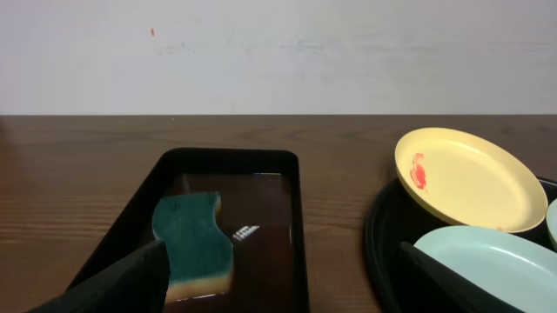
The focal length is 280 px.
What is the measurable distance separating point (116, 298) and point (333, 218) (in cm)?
30.3

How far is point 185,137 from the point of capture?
0.515 metres

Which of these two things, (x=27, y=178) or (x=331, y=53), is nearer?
(x=27, y=178)

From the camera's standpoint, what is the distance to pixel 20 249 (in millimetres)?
293

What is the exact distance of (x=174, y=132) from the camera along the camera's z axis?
0.531 metres

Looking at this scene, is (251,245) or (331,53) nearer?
(251,245)

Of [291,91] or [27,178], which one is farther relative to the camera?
[291,91]

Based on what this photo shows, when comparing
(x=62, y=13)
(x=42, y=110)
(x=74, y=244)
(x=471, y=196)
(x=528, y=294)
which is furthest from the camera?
(x=42, y=110)

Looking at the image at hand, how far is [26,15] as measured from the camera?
1.583ft

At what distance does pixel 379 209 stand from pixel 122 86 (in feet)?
1.723

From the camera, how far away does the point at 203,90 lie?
0.572 metres

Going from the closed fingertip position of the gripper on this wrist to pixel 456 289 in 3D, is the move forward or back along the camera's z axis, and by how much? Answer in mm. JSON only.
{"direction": "back", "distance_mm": 31}

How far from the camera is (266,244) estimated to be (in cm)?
30.6

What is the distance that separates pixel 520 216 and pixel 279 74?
1.437 ft

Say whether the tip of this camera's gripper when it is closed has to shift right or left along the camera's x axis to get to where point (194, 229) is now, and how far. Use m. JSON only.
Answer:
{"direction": "left", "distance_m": 0.087}

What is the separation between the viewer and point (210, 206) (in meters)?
0.316

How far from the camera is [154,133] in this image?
20.68 inches

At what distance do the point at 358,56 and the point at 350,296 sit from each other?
451mm

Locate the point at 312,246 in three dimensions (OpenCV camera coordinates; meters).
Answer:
(0.034, 0.098, 0.309)

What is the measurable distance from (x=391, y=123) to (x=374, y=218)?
0.321 meters

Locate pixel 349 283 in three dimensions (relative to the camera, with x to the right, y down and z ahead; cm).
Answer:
(6.6, 12.2, 27.1)

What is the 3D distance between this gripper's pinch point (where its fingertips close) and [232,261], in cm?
18.1

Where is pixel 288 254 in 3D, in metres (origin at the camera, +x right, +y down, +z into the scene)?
(0.008, 0.102, 0.296)

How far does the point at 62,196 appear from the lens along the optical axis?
1.204 feet

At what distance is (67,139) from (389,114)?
0.640 metres

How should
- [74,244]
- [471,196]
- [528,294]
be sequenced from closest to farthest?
[528,294] < [74,244] < [471,196]

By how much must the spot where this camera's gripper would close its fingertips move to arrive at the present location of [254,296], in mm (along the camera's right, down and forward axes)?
(-23, 92, 160)
